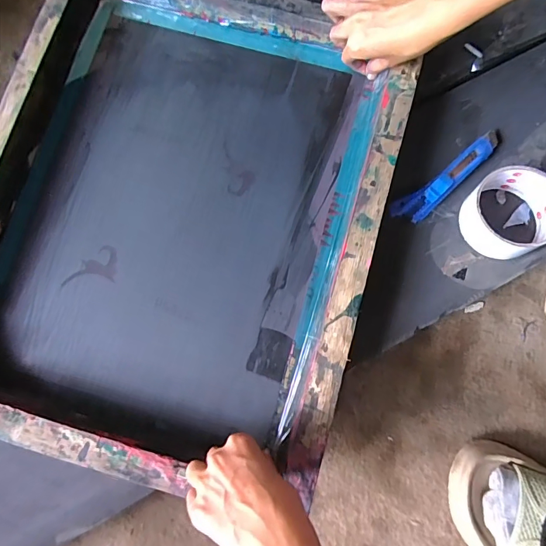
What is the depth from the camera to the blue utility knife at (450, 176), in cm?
43.2
